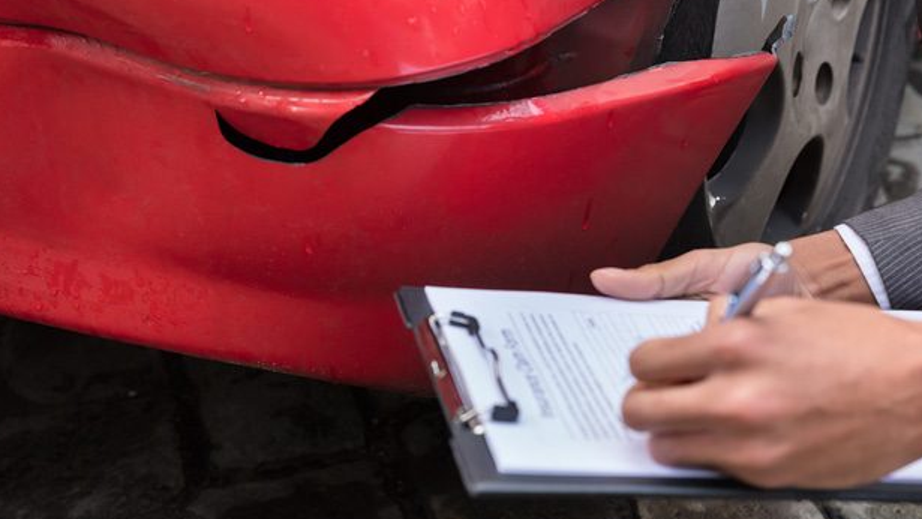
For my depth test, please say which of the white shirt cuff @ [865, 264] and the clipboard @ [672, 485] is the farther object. white shirt cuff
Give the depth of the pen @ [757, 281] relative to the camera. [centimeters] 98.5
